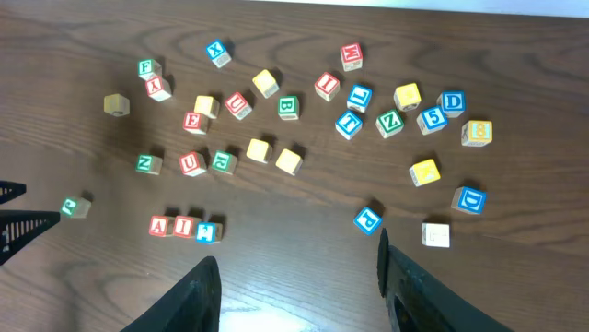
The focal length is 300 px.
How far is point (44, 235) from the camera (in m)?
0.561
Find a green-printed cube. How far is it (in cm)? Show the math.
Position in the image: (389, 121)
Endpoints: (378, 129), (400, 118)
Span in the image = sqrt((400 - 378)**2 + (129 - 118)**2) = 25 px
Actual span ~ 3.6 cm
Distance from the camera = focal length * actual span / span in the image = 300 * 3.6 / 25 = 43.2 cm
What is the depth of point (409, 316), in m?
0.080
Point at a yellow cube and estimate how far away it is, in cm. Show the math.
Position in the image: (424, 171)
Endpoints: (411, 177), (436, 168)
Span in the image = sqrt((436 - 411)**2 + (177 - 168)**2) = 27 px
Actual span ~ 3.6 cm
Distance from the camera = focal length * actual span / span in the image = 300 * 3.6 / 27 = 40.0 cm
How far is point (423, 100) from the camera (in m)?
0.474
